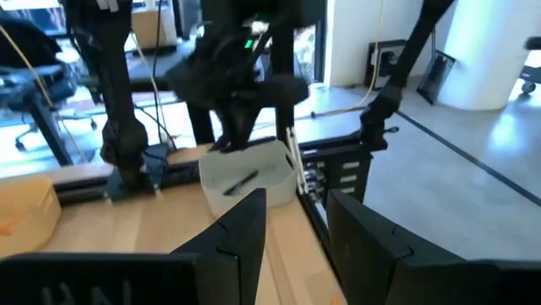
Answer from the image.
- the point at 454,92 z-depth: 9.3 ft
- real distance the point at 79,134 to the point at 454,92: 12.5 ft
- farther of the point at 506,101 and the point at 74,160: The point at 506,101
